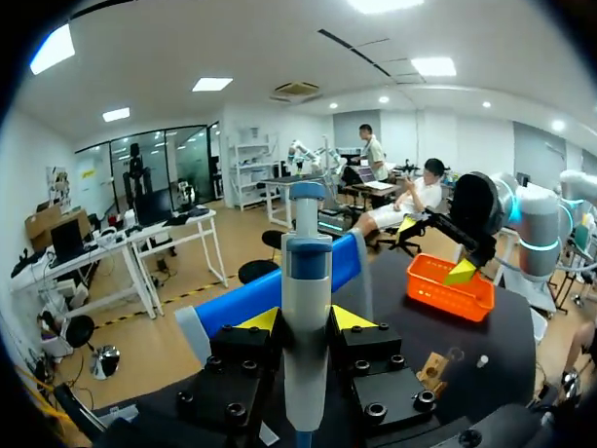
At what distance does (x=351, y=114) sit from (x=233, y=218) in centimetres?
451.6

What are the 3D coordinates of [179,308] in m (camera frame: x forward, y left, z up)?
(1.540, 1.084, -0.752)

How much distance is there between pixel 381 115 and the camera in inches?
188.86

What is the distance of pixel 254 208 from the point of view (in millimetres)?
4548

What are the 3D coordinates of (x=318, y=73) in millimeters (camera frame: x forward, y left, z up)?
(2798, -324, 2542)

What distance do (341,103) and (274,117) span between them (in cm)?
175.7

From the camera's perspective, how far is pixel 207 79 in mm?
2488

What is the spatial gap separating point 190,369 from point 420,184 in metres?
2.672

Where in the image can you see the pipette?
[306, 319]

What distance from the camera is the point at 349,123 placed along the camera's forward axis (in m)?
5.594

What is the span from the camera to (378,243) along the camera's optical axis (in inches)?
99.28

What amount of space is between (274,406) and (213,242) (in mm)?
2936

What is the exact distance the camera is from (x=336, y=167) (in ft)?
10.635

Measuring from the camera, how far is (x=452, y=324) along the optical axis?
0.390 metres

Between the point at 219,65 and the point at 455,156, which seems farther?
the point at 455,156

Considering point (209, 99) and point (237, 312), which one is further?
point (209, 99)

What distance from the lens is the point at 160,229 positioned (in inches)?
52.63

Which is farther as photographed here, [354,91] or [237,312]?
[354,91]
